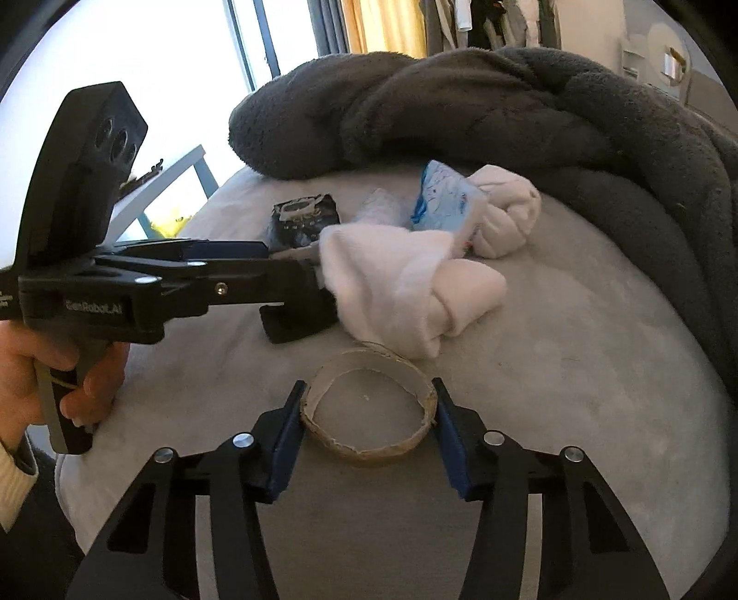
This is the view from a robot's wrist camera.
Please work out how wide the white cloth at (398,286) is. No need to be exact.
approx. 2in
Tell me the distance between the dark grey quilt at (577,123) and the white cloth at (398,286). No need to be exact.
approx. 11in
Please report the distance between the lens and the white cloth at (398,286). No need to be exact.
approx. 4in
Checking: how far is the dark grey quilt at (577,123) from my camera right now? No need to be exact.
approx. 7in
